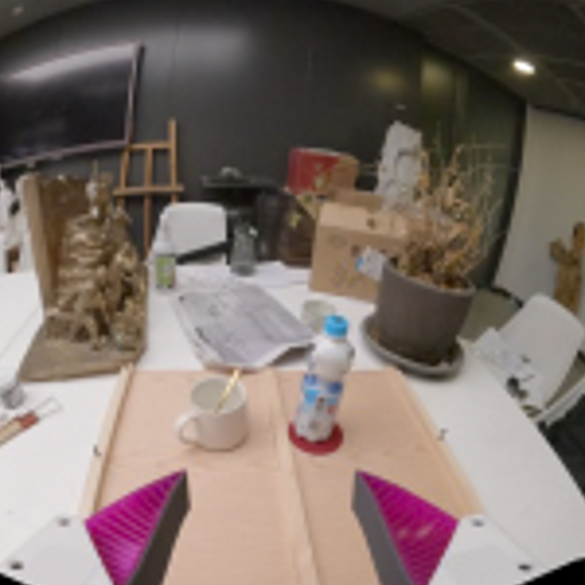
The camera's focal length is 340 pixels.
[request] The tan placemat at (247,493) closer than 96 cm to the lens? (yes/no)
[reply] Yes.
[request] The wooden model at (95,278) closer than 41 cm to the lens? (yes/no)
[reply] No.
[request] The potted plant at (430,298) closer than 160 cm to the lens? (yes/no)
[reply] Yes.
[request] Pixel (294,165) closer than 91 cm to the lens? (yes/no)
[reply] No.
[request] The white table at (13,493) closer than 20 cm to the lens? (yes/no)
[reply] No.
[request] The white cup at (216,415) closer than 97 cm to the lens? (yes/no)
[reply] Yes.
